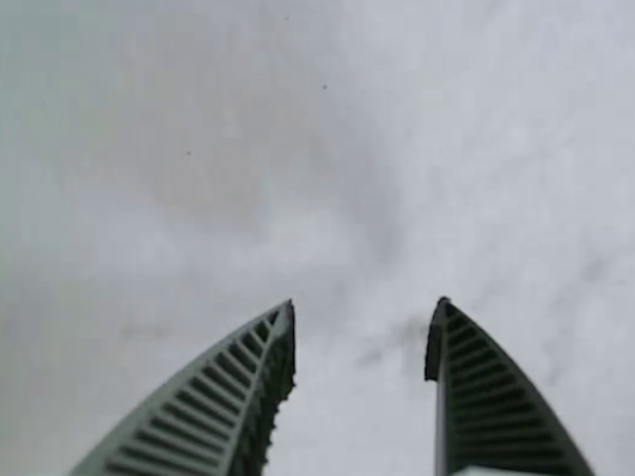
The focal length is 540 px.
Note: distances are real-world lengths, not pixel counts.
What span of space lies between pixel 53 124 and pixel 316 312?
0.089 m

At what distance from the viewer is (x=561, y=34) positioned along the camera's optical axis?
0.141 meters

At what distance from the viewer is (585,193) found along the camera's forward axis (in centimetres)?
15.1

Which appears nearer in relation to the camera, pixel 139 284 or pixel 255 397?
pixel 255 397

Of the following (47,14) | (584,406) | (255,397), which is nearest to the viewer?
(255,397)

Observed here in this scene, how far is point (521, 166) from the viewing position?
5.86 inches

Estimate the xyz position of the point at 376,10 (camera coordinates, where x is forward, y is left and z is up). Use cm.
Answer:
(14.1, -1.5, 6.0)

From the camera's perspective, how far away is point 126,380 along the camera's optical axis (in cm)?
16.2

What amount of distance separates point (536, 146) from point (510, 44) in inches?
1.11

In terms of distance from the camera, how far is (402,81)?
144mm

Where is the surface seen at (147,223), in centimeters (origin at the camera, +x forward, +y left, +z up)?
(15.2, 4.8, 0.4)

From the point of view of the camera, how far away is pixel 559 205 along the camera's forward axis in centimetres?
15.1

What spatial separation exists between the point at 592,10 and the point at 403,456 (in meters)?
0.138

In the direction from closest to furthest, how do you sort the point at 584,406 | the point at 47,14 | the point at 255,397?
the point at 255,397 < the point at 47,14 < the point at 584,406

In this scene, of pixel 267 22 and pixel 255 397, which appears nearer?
pixel 255 397

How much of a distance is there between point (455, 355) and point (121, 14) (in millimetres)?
118

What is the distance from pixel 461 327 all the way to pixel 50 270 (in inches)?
4.48

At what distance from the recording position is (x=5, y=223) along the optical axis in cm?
15.3

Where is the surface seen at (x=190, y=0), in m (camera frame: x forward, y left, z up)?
(0.140, 0.033, 0.062)

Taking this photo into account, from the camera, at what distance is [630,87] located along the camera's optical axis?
5.68 inches

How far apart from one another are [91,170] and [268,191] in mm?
49

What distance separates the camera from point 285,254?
15.4 centimetres
